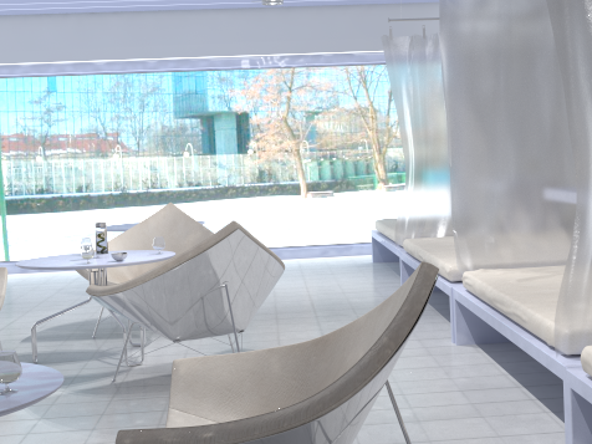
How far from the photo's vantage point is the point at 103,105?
1241 cm

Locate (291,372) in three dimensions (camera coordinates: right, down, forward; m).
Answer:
(-0.01, 0.42, 3.13)

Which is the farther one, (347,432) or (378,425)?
(378,425)

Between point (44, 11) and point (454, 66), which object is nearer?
point (454, 66)

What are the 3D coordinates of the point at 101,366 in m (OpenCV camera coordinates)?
(-0.99, 0.74, 5.74)

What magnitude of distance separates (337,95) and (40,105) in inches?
129

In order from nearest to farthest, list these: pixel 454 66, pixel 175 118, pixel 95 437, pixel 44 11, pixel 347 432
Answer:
pixel 347 432, pixel 95 437, pixel 454 66, pixel 44 11, pixel 175 118

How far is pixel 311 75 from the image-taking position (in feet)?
40.8

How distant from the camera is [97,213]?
40.9 feet

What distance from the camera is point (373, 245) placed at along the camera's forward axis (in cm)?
1014

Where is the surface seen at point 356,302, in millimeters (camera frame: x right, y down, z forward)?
(416, 554, 7566)

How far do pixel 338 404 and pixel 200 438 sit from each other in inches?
12.0

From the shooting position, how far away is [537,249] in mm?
5821

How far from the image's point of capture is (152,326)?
507cm

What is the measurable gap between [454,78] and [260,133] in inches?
271

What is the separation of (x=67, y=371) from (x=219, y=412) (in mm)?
2762

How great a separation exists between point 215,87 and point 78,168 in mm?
1758

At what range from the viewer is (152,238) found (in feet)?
23.4

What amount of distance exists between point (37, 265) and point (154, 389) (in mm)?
1044

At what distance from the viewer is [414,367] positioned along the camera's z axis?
524 cm

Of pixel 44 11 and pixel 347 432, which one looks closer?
pixel 347 432

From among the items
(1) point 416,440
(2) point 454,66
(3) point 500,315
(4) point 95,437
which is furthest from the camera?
(2) point 454,66

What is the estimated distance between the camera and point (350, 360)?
9.77ft
